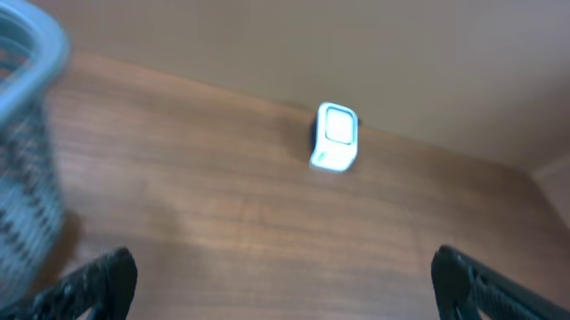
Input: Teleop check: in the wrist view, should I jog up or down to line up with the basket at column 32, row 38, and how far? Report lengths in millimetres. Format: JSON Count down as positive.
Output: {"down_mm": -60}
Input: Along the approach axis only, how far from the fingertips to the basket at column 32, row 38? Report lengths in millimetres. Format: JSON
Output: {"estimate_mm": 165}
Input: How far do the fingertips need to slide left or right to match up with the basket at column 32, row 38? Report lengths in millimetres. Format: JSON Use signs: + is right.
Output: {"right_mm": -193}
